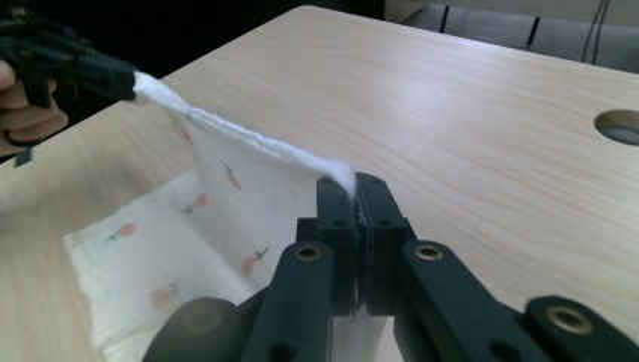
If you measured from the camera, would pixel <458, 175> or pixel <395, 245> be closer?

pixel <395, 245>

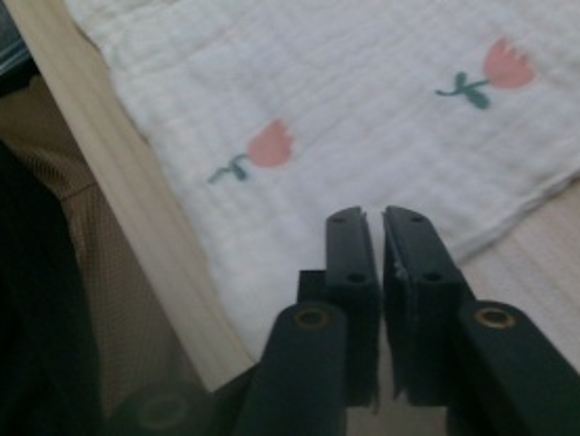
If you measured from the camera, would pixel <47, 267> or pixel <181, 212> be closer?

pixel <181, 212>

